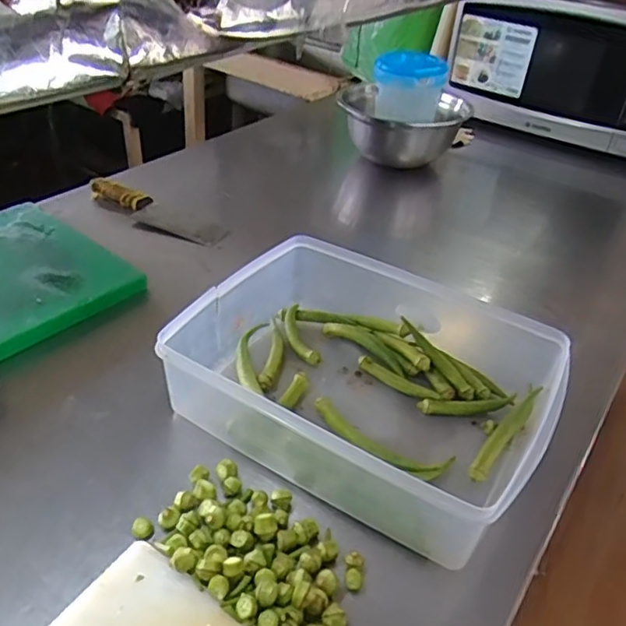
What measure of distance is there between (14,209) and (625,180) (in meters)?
1.332

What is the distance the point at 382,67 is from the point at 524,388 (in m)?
0.761

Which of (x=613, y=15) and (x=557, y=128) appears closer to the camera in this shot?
(x=613, y=15)

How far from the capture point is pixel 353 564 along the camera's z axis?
0.513m

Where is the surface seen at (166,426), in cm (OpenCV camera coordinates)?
(-16.1, 12.5, 64.6)

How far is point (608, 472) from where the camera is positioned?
71.05 inches

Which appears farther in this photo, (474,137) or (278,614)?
(474,137)

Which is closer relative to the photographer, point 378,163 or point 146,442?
point 146,442

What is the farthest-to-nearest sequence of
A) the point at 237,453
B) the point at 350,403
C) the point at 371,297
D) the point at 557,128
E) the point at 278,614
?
the point at 557,128 → the point at 371,297 → the point at 350,403 → the point at 237,453 → the point at 278,614

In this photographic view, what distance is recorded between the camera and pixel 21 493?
556 mm

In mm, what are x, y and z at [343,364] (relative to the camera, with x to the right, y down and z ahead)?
(38, 65, 734)

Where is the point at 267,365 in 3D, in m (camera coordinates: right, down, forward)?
(-0.054, 0.062, 0.694)

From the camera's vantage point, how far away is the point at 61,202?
1020 mm

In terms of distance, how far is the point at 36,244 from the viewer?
2.838ft

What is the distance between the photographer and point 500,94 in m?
1.515

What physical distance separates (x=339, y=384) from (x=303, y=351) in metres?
0.069

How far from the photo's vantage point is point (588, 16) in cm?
131.9

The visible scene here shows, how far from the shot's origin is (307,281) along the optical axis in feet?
2.630

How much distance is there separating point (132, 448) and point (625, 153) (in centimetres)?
136.8

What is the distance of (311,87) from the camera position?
1727 millimetres

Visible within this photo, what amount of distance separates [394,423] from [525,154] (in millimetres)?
1075

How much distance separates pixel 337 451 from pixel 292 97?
1.536 meters

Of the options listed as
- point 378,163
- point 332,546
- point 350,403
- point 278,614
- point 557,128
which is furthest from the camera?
point 557,128
